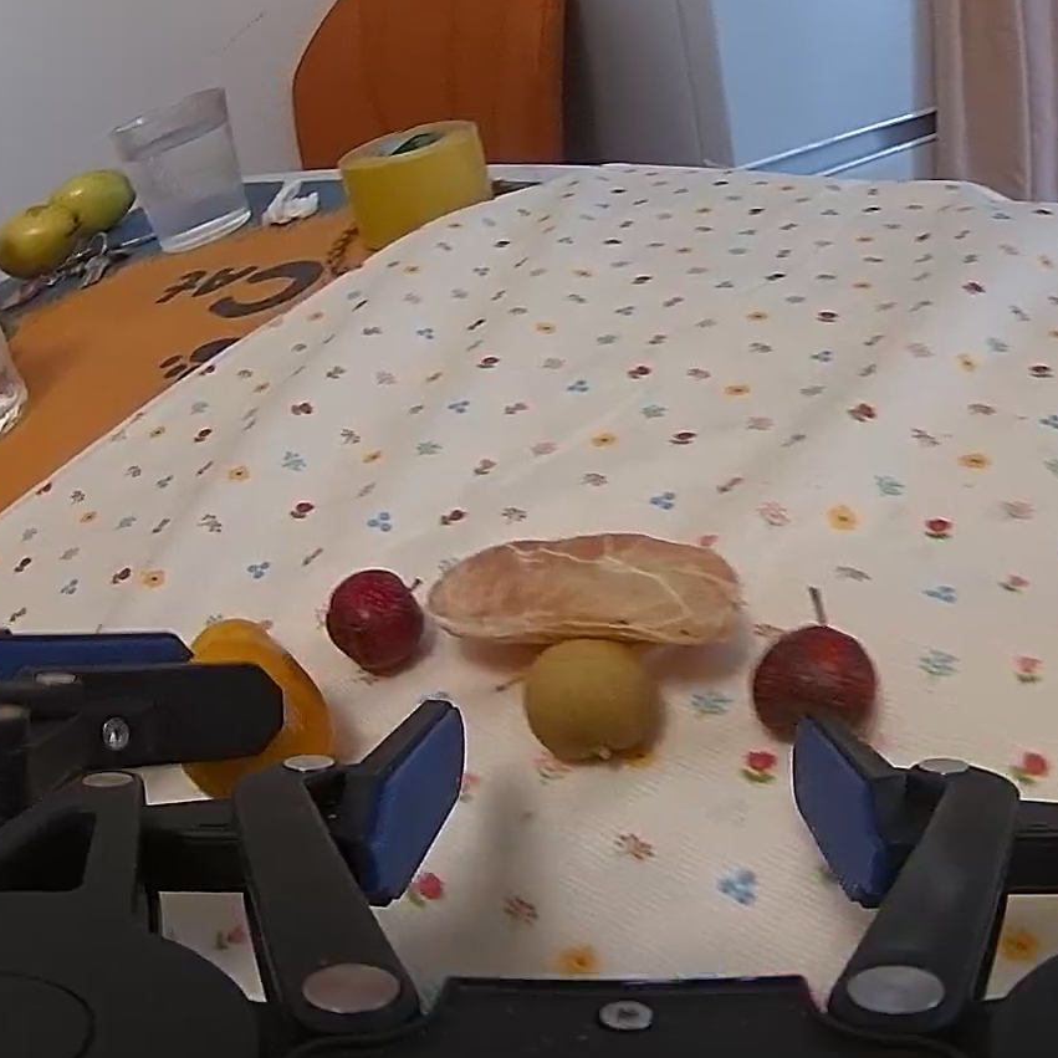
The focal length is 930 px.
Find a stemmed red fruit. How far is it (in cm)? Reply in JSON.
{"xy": [814, 678], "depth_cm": 17.8}
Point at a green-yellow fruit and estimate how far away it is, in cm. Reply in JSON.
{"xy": [591, 696], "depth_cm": 18.4}
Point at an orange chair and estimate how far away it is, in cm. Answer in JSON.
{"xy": [433, 41], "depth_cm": 104.6}
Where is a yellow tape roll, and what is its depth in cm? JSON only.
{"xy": [414, 180], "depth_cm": 45.8}
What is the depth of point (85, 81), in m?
0.97
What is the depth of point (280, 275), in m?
0.49
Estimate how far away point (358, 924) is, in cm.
6.4
